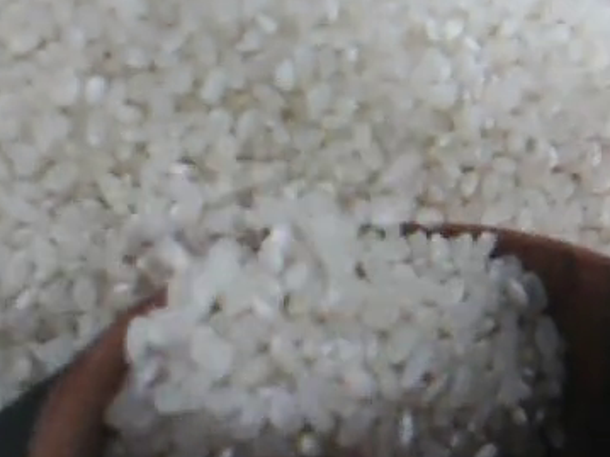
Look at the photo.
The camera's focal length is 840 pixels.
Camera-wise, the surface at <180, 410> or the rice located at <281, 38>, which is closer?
the surface at <180, 410>
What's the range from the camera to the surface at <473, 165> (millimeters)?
~133 millimetres
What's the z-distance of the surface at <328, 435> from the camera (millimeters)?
~93 millimetres
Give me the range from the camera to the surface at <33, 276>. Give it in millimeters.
~116 millimetres
